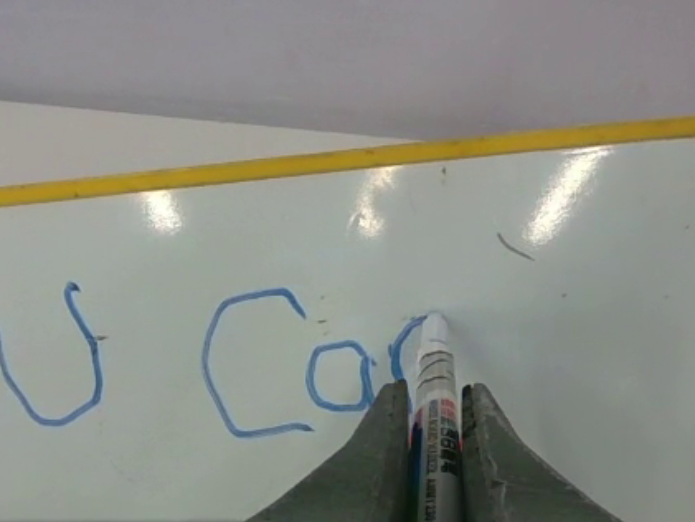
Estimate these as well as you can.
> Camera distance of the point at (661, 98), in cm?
50.8 cm
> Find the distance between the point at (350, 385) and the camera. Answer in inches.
8.9 in
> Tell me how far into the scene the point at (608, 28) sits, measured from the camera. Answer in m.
0.483 m
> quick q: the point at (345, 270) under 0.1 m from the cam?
no
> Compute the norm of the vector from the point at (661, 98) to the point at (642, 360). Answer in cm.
36.2 cm
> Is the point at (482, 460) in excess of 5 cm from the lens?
yes
